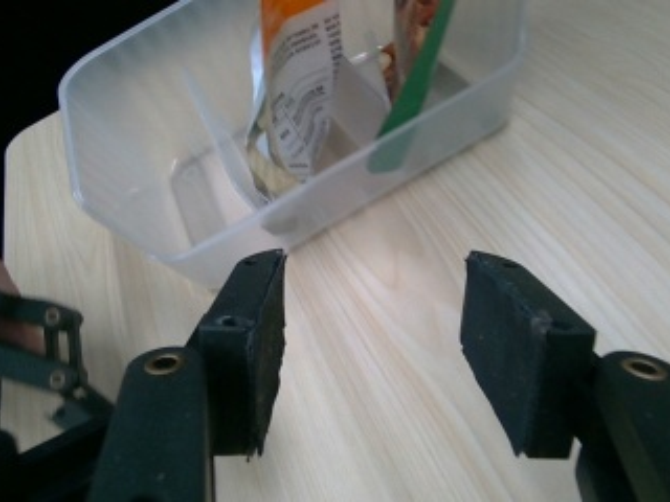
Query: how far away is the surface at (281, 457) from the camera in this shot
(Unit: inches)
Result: 8.2 in
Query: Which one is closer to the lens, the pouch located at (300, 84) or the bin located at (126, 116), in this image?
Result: The pouch
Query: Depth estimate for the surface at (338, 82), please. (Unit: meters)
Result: 0.258 m
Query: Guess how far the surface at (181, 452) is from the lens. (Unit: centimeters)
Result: 5.2 cm
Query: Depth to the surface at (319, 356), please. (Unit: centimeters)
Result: 23.0 cm
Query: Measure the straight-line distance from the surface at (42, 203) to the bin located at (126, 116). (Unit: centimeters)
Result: 13.1 cm
